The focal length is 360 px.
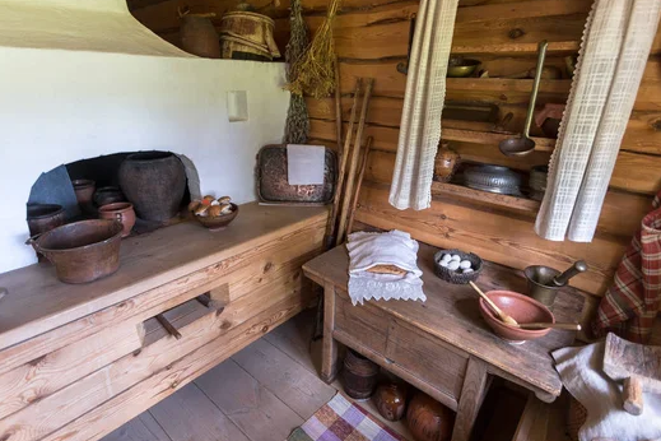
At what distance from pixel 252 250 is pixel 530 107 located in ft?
3.91

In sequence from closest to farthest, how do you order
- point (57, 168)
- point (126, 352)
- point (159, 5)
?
point (126, 352)
point (57, 168)
point (159, 5)

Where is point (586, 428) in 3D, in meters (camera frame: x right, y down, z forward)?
(0.68, 0.55, 0.99)

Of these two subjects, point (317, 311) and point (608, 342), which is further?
point (317, 311)

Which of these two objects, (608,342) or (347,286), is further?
(347,286)

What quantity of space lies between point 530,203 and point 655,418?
0.66 metres

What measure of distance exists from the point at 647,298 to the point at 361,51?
1.50m

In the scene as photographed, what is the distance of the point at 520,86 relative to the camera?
1.25 meters

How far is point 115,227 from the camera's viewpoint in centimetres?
130

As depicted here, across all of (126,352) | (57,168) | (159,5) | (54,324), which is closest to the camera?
(54,324)

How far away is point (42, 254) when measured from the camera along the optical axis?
121 centimetres

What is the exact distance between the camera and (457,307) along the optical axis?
4.40ft

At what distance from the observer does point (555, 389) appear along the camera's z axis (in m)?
1.03

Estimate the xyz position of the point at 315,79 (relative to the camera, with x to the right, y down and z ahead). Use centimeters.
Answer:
(-8, -73, 185)

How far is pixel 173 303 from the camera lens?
1353mm

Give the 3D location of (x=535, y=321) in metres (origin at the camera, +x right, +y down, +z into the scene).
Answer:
(0.68, 0.34, 1.23)

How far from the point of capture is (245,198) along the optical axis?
2.02 meters

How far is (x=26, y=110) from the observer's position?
1182mm

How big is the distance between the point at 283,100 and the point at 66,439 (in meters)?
1.78

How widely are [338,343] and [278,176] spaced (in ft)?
3.08

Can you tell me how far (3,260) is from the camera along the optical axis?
123cm

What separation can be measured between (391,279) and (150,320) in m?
1.00

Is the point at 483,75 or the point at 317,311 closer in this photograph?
the point at 483,75
